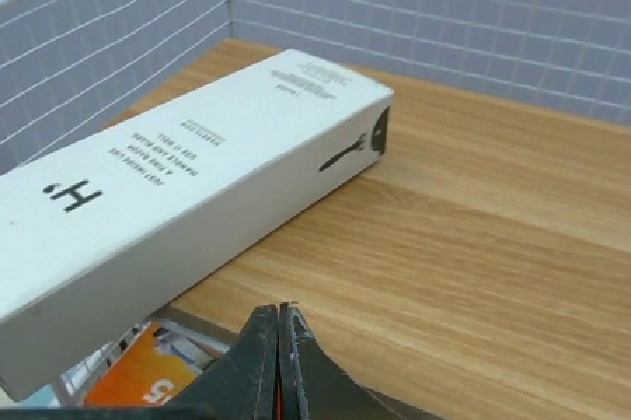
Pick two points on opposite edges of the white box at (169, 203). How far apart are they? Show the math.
True span ≈ 6.1 cm
Endpoints: (117, 125), (213, 270)
Span in the image = √((213 − 117)² + (270 − 125)²) = 174 px
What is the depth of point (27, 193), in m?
0.165
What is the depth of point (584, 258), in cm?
19.4
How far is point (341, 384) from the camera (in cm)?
9.0
